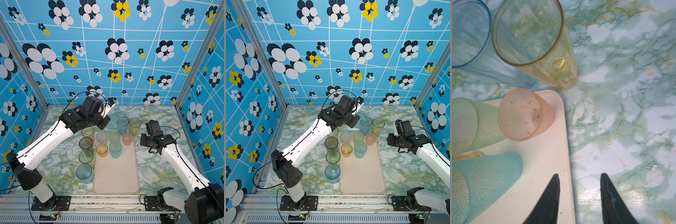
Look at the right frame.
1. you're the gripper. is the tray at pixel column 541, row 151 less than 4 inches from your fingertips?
no
